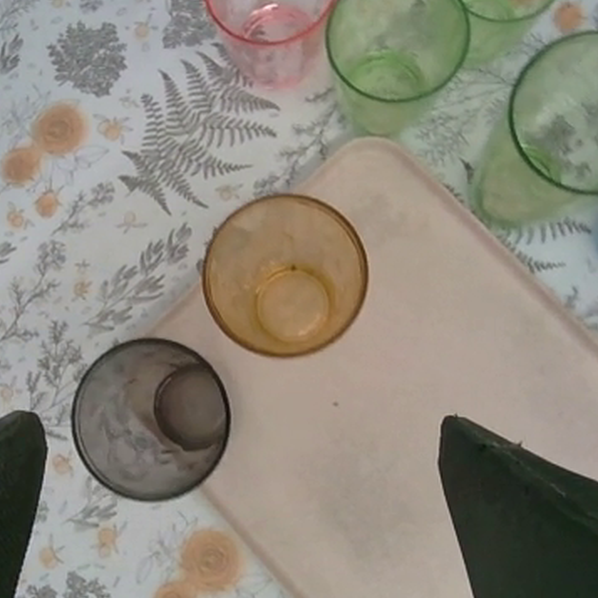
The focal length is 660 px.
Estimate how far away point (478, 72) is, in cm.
46.5
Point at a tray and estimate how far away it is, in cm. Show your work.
Pixel: (327, 481)
Edge pixels: (290, 589), (571, 318)
Size in pixels = √((571 − 290)² + (589 − 318)²) = 390 px
True size ≈ 26.8 cm
Depth = focal length × true size ÷ size in pixels = 660 × 26.8 ÷ 390 = 45.4 cm
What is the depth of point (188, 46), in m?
0.491
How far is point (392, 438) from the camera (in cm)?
45.5
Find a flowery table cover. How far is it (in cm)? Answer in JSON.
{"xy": [17, 201], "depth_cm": 50.0}
